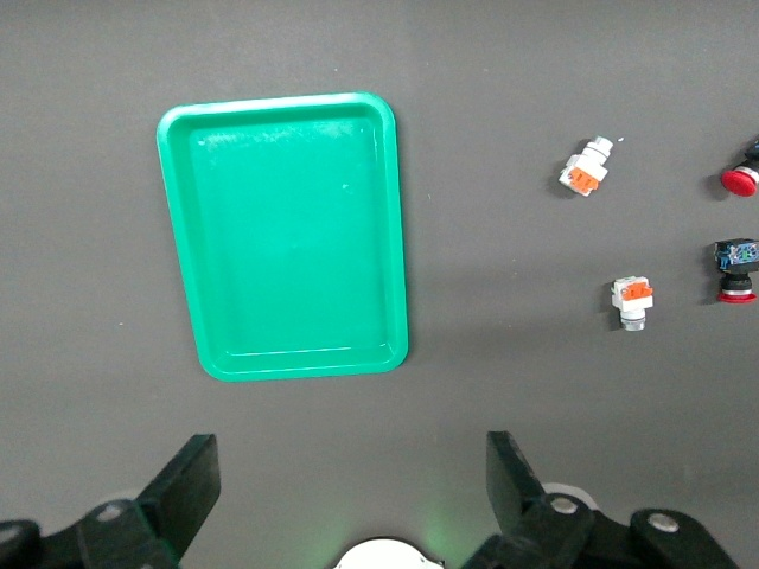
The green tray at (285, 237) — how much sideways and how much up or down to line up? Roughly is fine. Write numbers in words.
left by eleven centimetres; up by nine centimetres
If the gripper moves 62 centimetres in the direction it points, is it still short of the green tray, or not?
no
